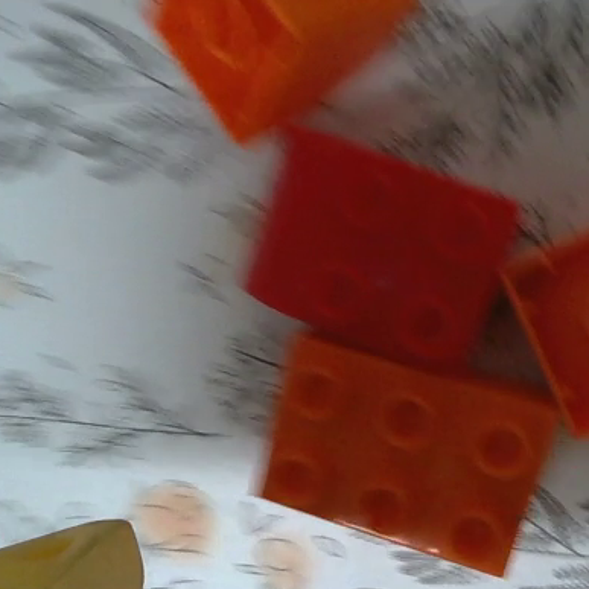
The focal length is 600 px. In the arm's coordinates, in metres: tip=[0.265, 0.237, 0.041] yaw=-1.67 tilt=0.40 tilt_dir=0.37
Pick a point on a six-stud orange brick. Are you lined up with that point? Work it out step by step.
Six-stud orange brick: at (407, 451)
Going straight down, the gripper lands at: (391, 521)
Error right in the image ~ 0.004 m
Error up in the image ~ 0.012 m
Image right, in the arm's axes = (cos(yaw), sin(yaw)) = (cos(-1.67), sin(-1.67)) = (-0.099, -0.995)
Image up, in the arm's axes = (-sin(yaw), cos(yaw)) = (0.995, -0.099)
Move = error right * image right + error up * image up = 0.004 * (-0.099, -0.995) + 0.012 * (0.995, -0.099) = (0.012, -0.005) m
Goal = tip + move = (0.265, 0.237) + (0.012, -0.005) = (0.277, 0.232) m
Length of the move = sqrt(0.012**2 + (-0.005)**2) = 0.013 m
Lined up (within 0.02 m)? 0.013 < 0.02, so yes
